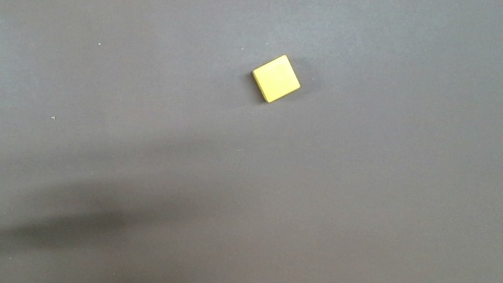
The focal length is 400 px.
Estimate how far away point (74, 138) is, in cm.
61.8
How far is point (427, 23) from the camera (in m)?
0.566
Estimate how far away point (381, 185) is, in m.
0.612
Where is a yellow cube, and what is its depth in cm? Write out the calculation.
Position in the image: (276, 79)
Endpoints: (258, 88), (293, 70)
Size in the image = sqrt((293 - 258)**2 + (88 - 70)**2) = 39 px
Real size ~ 5.5 cm
Depth = focal length * real size / size in the image = 400 * 5.5 / 39 = 56.4 cm
